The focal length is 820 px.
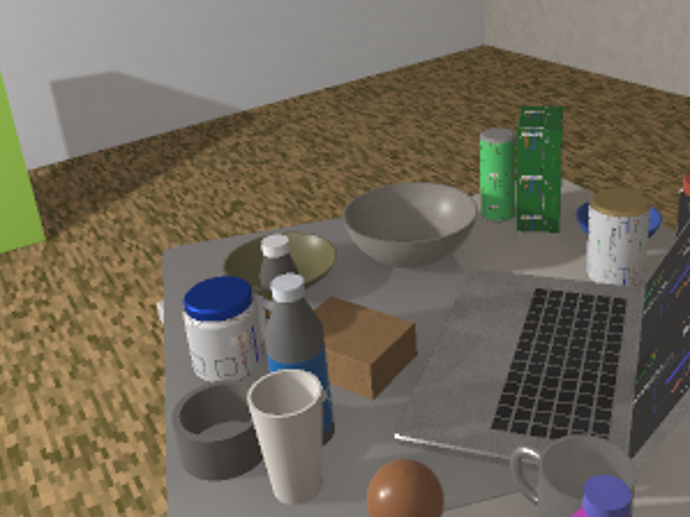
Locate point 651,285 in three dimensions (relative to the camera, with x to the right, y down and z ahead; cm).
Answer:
(36.7, 3.2, 96.8)

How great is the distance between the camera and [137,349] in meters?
2.239

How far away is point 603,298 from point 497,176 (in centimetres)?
26.7

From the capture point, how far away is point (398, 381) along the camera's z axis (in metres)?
0.918

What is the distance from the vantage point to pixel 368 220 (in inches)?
46.86

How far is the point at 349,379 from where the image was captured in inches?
35.53

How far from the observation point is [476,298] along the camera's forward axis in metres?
1.023

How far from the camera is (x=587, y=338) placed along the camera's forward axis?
932 mm

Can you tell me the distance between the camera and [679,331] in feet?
2.568

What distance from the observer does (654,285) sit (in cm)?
95.7

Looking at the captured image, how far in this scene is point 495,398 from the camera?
0.860 metres

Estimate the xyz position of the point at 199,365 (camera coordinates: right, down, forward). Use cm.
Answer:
(-15.9, 11.7, 94.0)

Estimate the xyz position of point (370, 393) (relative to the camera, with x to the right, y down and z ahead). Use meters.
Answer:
(0.029, 0.142, 0.892)
